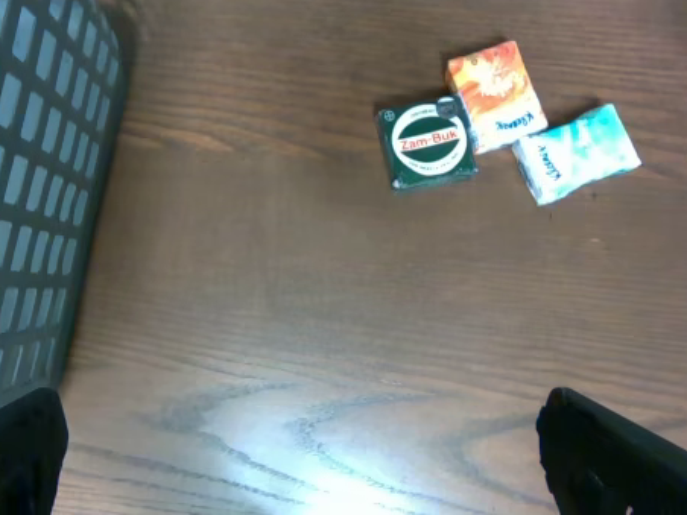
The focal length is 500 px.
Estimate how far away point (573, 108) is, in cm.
39.1
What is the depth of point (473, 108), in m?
0.371
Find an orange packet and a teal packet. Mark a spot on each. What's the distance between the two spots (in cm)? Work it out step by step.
Orange packet: pixel (487, 76), depth: about 37.1 cm
Teal packet: pixel (582, 151), depth: about 35.4 cm
Gap in the image plane: about 8.6 cm
Depth gap = 37.1 - 35.4 = 1.7 cm
Total distance = sqrt(gap in the image plane^2 + depth gap^2) = sqrt(8.6^2 + 1.7^2) = 8.8 cm
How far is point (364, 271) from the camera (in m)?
0.387
